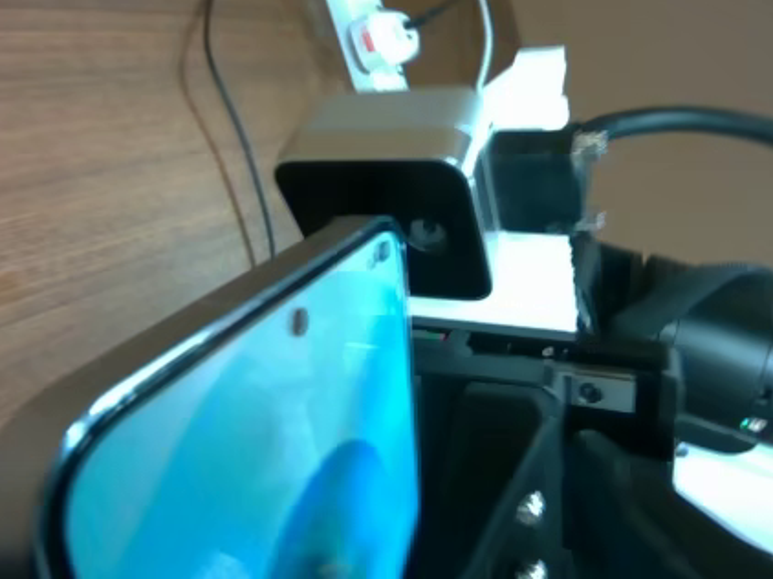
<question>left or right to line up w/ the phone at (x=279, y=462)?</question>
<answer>The phone at (x=279, y=462)? left.</answer>
